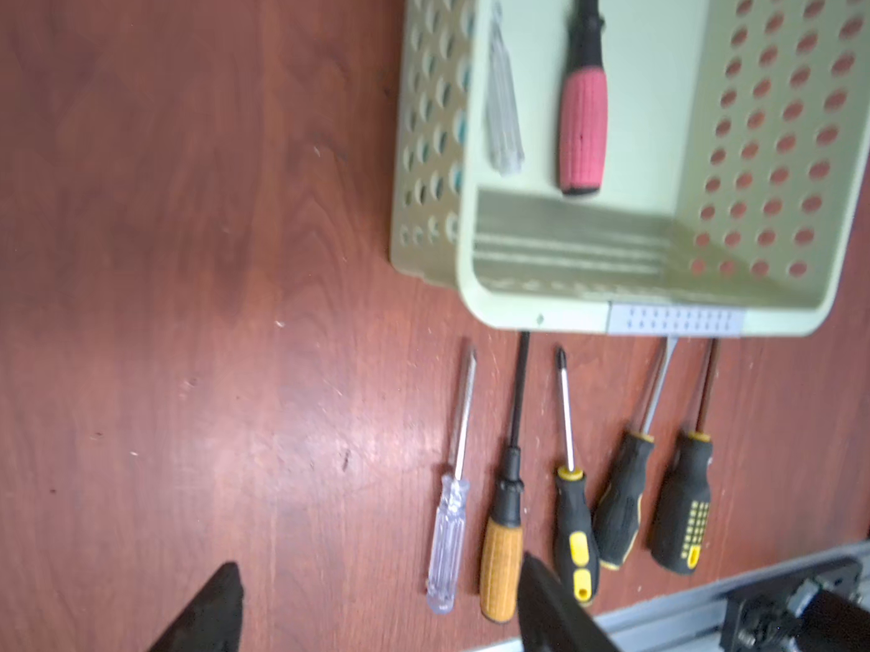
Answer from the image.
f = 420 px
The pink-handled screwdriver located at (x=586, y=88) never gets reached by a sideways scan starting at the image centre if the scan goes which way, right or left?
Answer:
left
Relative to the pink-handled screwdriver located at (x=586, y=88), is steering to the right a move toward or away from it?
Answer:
toward
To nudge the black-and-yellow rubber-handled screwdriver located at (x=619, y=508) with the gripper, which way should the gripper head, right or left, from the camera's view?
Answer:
right
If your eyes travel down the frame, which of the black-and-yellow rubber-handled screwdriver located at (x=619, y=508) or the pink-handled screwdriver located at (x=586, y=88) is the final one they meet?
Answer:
the black-and-yellow rubber-handled screwdriver
